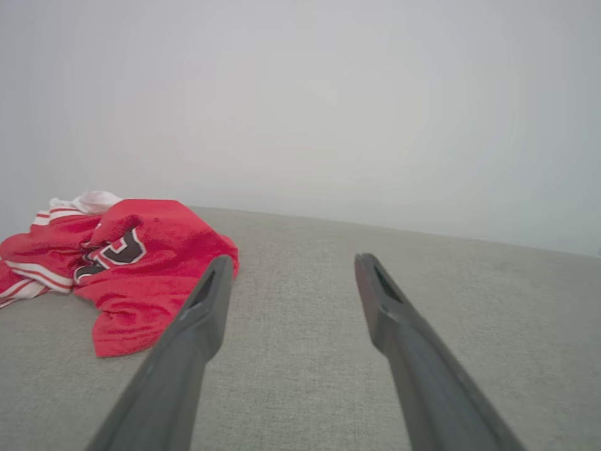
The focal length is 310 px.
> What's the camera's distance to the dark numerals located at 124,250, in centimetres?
27.6cm
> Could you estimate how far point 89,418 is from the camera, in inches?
8.1in
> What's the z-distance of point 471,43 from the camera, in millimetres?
504mm
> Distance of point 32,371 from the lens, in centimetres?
22.9cm
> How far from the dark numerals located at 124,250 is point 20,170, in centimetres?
57.8cm
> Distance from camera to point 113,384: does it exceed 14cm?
Yes
